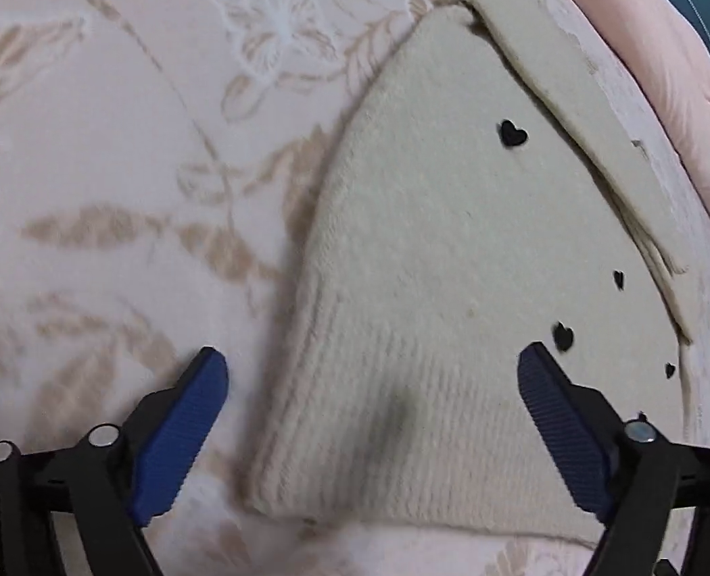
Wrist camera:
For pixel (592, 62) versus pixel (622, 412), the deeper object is pixel (592, 62).
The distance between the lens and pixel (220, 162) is 0.13 m.
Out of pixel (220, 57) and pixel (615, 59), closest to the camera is pixel (220, 57).
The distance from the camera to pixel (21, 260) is 0.09 m.
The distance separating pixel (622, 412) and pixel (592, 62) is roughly 0.53 m.
